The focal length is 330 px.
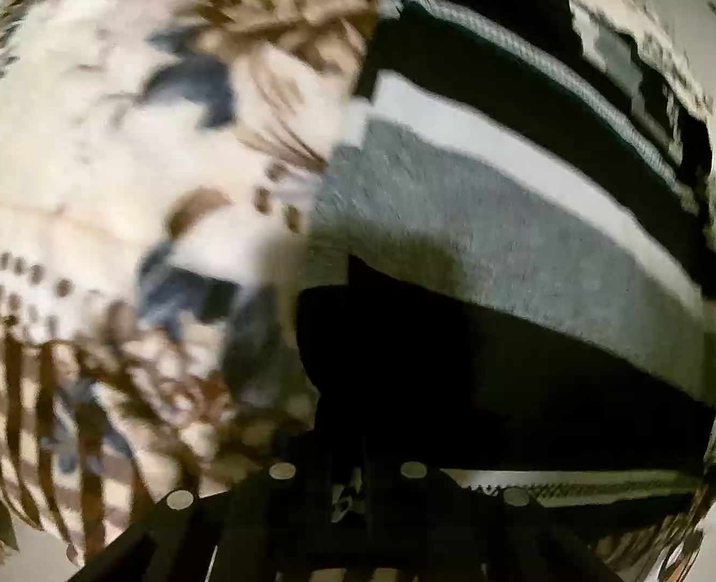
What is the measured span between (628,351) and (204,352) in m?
0.236

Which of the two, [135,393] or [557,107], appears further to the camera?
[557,107]

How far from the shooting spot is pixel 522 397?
0.457 ft

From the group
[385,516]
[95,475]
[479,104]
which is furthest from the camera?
[479,104]

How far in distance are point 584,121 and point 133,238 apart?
274 mm

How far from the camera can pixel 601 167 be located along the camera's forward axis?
0.168 m

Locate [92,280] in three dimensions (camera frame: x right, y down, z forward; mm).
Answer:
(-112, -7, 108)

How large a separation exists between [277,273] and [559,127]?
18.9 centimetres

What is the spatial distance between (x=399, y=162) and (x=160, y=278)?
0.112 metres

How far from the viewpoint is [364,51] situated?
144mm

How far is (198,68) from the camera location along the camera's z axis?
12.5 centimetres

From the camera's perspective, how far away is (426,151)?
5.59 inches

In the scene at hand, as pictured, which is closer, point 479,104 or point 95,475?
point 95,475

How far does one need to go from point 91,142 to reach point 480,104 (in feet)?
0.657

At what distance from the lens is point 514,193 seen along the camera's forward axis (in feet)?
0.489

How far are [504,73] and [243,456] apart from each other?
24.6cm

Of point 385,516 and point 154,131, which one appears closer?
point 385,516

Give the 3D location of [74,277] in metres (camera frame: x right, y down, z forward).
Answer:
(-0.123, -0.009, 0.106)

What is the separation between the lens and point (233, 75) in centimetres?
12.8

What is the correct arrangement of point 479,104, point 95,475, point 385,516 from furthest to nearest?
1. point 479,104
2. point 95,475
3. point 385,516

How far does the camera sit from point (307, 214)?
0.429 ft

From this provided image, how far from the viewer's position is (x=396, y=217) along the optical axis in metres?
0.137

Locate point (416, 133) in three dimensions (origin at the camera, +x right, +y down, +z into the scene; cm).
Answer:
(2.8, -7.4, 14.2)
